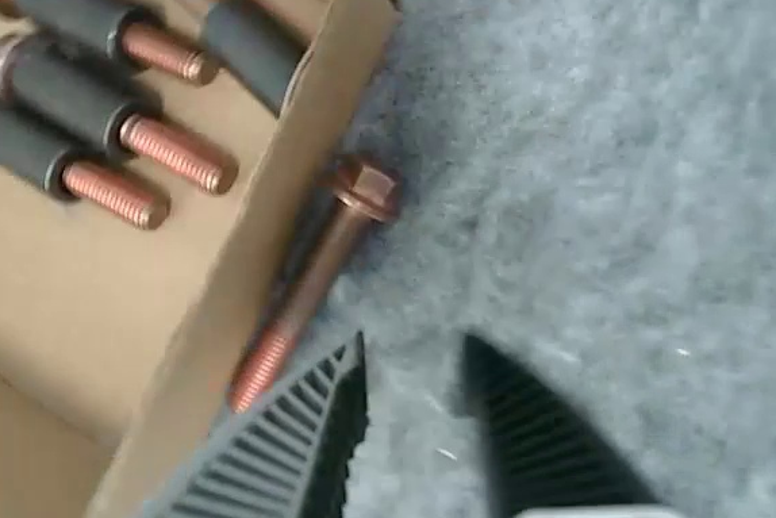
- Across the image, toward the copper-coloured hex-head bolt near (368,191), which way does the cardboard box near (122,326) need to go? Left or right?
- Right.
- The copper bolt near (87,180) stays put; if you carried the copper-coloured hex-head bolt near (368,191) there, would you move it right or left across the image?
- Left.
- As the frame is displayed, does the copper-coloured hex-head bolt near (368,191) sit down or up from the cardboard box near (122,326)?
- Up.
- quick one: in the image, would the cardboard box near (122,326) go down or up to get to the copper bolt near (87,180)?
- Up.
